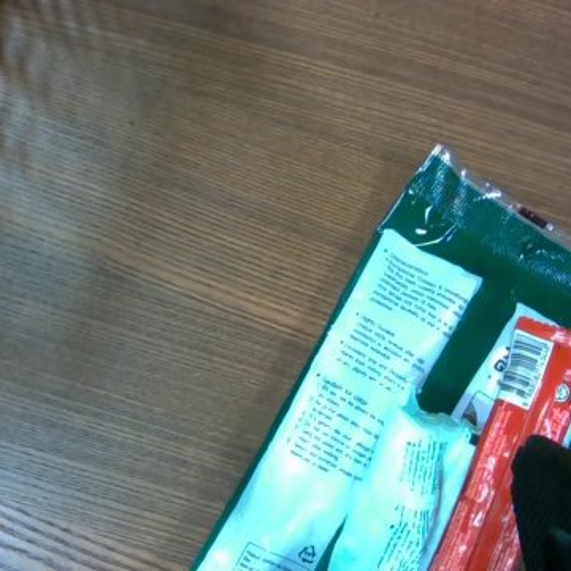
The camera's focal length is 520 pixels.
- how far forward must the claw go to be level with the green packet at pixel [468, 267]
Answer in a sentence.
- The approach-axis offset between the TCP and the green packet at pixel [468, 267] is 15.4 cm.
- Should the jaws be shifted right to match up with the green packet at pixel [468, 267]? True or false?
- True.
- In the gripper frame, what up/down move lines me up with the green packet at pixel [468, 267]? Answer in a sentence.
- The gripper's vertical error to the green packet at pixel [468, 267], expressed in its own frame, is 2.6 cm down.
